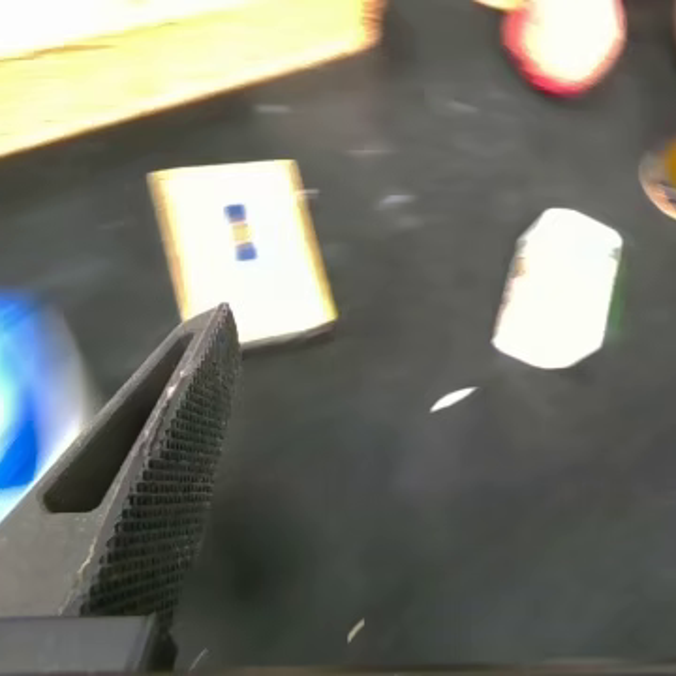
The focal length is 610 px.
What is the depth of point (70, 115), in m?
0.300
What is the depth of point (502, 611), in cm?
29.5
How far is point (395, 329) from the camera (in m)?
0.333
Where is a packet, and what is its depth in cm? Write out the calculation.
Pixel: (562, 284)
Opposite edges: (540, 366), (581, 212)
Size in pixels = sqrt((581 - 540)**2 + (366 - 212)**2) = 159 px
Real size ~ 9.3 cm
Depth = focal length * real size / size in pixels = 610 * 9.3 / 159 = 35.7 cm
